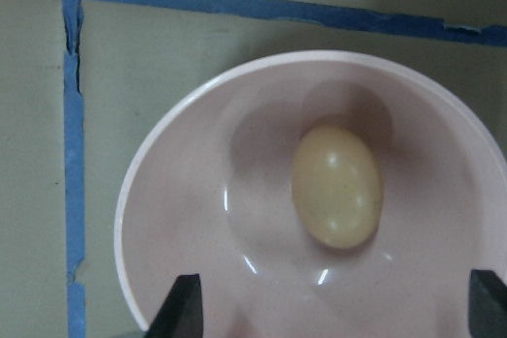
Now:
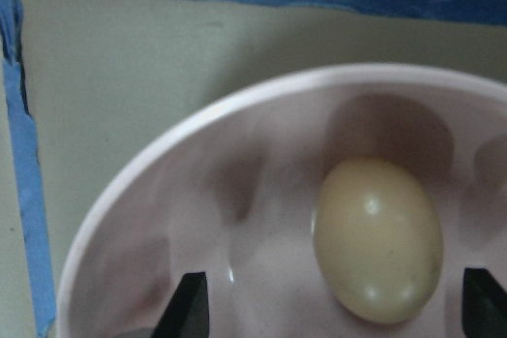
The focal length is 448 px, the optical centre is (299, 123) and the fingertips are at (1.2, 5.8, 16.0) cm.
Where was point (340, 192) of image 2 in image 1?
[310, 147]
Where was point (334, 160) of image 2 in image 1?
[307, 129]
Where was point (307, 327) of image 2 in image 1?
[281, 253]
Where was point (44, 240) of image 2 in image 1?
[81, 193]
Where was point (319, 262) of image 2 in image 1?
[295, 203]
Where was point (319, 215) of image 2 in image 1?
[295, 166]
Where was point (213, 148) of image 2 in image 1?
[222, 111]
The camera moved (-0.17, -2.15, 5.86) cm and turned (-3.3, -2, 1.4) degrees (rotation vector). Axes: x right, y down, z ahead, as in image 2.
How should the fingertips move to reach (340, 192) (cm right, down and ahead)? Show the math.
Same point in image 1: (310, 147)
Lens distortion: small
With the camera's turn undone = (310, 147) rotated by (3.3, 2, -1.4) degrees = (326, 121)
Disparity in y = 121 - 192 = -71 px
Pixels from centre = 121 - 123 = -2 px
Depth = (focal length * move down - pixels from centre * move ahead) / disparity = (448 * (-2.15) - (-2) * 5.86) / (-71) = (-963.2 - (-11.72)) / (-71) = -951.48 / (-71) = 13.4 cm
Right of the camera = (x - centre x) * depth / focal length = (340 - 299) * 13.4 / 448 = 1.2 cm
Down from the camera = (y - centre y) * depth / focal length = (192 - 123) * 13.4 / 448 = 2.1 cm
From the fingertips = (right, down, depth) - fingertips = (1.2, 2.1, 13.4) - (1.2, 5.8, 16.0) = (0.0, -3.7, -2.6) cm
Between the fingers? no
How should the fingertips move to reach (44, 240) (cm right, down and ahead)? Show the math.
Same point in image 1: (81, 193)
Lens distortion: small
With the camera's turn undone = (81, 193) rotated by (3.3, 2, -1.4) degrees = (103, 171)
Disparity in y = 171 - 240 = -69 px
Pixels from centre = 171 - 123 = 48 px
Depth = (focal length * move down - pixels from centre * move ahead) / disparity = (448 * (-2.15) - 48 * 5.86) / (-69) = (-963.2 - 281.28) / (-69) = -1244.48 / (-69) = 18.0 cm
Right of the camera = (x - centre x) * depth / focal length = (44 - 299) * 18.0 / 448 = -10.2 cm
Down from the camera = (y - centre y) * depth / focal length = (240 - 123) * 18.0 / 448 = 4.7 cm
From the fingertips = (right, down, depth) - fingertips = (-10.2, 4.7, 18.0) - (1.2, 5.8, 16.0) = (-11.4, -1.1, 2.0) cm
Between the fingers? no
